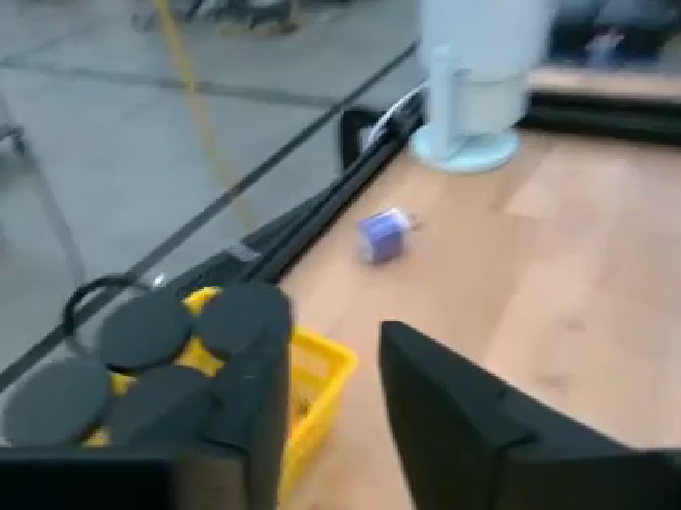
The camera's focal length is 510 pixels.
Q: Range to the surface at (128, 78)? Reply in plain English.
A: 3.41 meters from the camera.
Q: Between the surface at (263, 152) and the surface at (71, 119), which is nearer the lens? Reply in plain English.
A: The surface at (263, 152) is closer to the camera.
Q: Is the surface at (496, 202) in front of the surface at (289, 81), as seen from the camera?
A: yep
Q: What's the camera depth reading for the surface at (354, 195)? Reply in plain English.
A: Roughly 0.48 meters.
